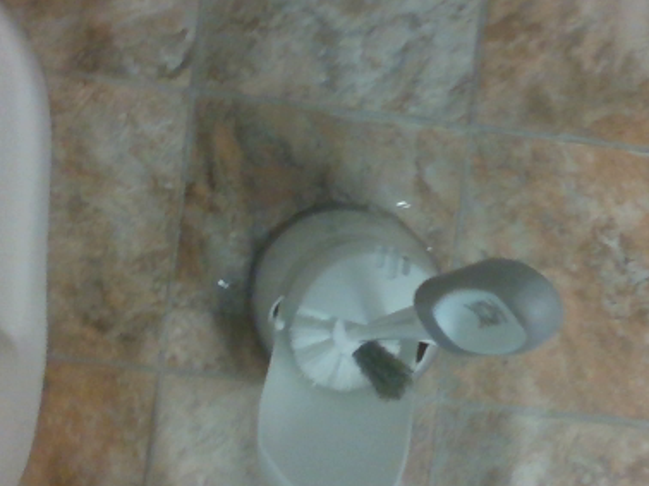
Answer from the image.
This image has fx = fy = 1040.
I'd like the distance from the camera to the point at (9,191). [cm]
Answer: roughly 68.7 centimeters
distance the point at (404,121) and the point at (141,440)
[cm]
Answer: roughly 28.0 centimeters
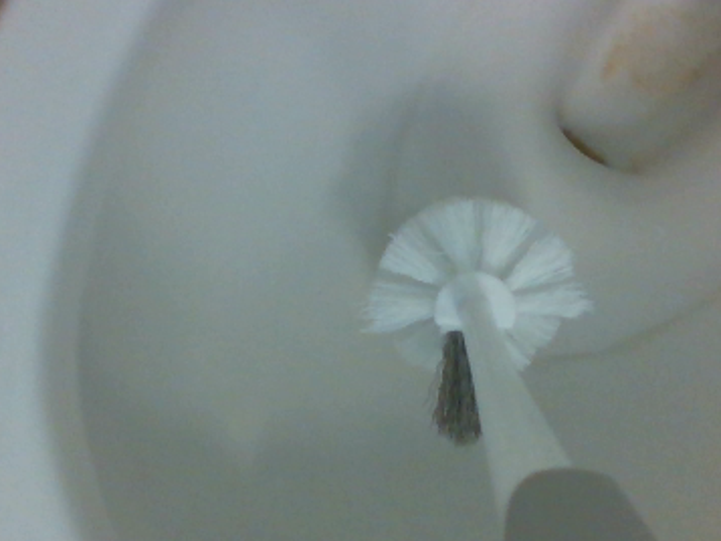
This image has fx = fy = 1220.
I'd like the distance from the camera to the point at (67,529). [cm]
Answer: roughly 36.0 centimeters
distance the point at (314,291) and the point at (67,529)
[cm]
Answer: roughly 16.3 centimeters
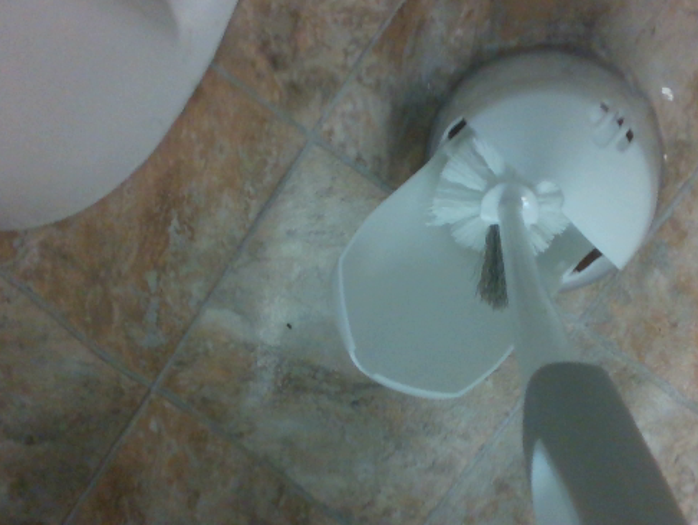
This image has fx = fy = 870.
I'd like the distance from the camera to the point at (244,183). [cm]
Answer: roughly 53.0 centimeters
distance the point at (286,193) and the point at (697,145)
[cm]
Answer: roughly 23.4 centimeters
